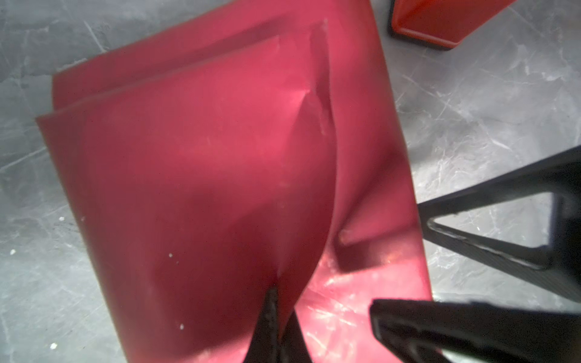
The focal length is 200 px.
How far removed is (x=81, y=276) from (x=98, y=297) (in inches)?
0.75

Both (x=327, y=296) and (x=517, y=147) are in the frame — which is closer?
(x=327, y=296)

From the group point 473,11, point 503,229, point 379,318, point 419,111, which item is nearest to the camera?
point 379,318

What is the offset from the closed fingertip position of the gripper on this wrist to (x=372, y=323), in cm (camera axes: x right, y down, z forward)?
(3.8, 0.2, -1.2)

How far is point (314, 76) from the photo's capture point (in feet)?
0.30

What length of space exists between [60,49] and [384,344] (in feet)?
0.81

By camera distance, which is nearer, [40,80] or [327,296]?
[327,296]

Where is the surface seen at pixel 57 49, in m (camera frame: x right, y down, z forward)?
(-0.151, -0.085, 0.137)

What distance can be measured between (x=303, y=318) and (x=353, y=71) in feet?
0.40

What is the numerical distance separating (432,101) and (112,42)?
9.97 inches

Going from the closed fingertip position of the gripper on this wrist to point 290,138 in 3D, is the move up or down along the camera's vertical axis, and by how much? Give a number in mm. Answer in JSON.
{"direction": "up", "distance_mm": 70}

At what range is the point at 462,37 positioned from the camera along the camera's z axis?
155 mm

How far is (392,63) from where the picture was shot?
6.65 inches

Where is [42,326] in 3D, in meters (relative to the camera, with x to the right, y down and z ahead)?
(-0.181, 0.103, 0.153)

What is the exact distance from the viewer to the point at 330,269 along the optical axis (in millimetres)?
111

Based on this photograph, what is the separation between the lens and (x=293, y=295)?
0.10 metres

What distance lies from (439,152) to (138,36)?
0.26m

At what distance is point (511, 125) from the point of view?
0.19 m

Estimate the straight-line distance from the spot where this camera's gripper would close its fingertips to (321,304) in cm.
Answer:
3.2

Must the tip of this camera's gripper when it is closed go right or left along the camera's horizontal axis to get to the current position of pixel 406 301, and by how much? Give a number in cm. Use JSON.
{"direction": "right", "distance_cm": 4.6}

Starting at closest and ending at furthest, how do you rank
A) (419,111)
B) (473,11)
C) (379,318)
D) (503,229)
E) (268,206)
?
(379,318)
(268,206)
(473,11)
(419,111)
(503,229)

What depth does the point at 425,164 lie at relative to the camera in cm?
18.3

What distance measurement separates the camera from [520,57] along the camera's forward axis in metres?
0.18

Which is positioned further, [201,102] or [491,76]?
[491,76]

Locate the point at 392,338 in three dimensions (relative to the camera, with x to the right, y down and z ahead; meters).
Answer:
(0.043, 0.056, 0.078)

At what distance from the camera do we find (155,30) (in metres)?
0.14

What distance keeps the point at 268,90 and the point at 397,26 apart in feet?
0.44
